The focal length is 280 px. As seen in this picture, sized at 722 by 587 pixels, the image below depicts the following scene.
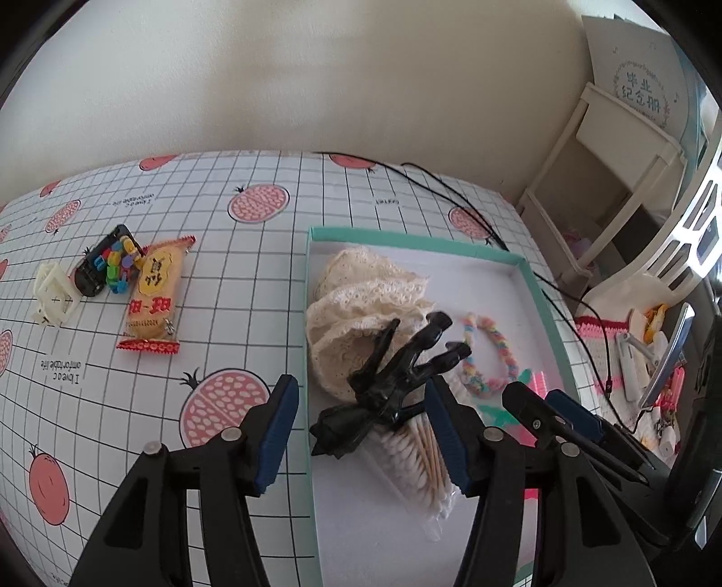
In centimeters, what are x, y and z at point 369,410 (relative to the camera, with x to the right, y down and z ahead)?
(0.5, 5.3, 14.2)

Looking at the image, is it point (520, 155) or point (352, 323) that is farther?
point (520, 155)

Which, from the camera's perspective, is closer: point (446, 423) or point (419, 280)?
point (446, 423)

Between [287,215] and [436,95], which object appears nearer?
[287,215]

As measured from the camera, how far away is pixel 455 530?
14.0 cm

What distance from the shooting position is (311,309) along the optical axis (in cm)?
15.9

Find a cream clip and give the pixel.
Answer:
(54, 294)

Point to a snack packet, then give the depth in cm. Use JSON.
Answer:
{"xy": [156, 294], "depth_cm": 16.1}

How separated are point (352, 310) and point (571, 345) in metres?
0.278

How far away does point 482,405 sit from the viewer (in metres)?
0.186

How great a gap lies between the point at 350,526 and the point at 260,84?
0.509m

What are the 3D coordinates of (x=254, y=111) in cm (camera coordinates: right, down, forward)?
(-16.3, -30.7, 32.2)

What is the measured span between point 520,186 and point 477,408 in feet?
1.597

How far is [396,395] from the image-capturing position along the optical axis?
0.481 ft

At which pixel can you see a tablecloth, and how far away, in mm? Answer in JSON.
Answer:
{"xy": [226, 316], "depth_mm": 193}

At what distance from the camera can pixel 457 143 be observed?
0.394 metres

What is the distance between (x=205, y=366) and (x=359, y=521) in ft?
0.476

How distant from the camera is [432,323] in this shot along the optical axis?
0.153 meters

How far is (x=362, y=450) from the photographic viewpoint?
0.520ft

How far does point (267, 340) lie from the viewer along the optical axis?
192 millimetres

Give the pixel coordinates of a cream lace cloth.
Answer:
(357,294)
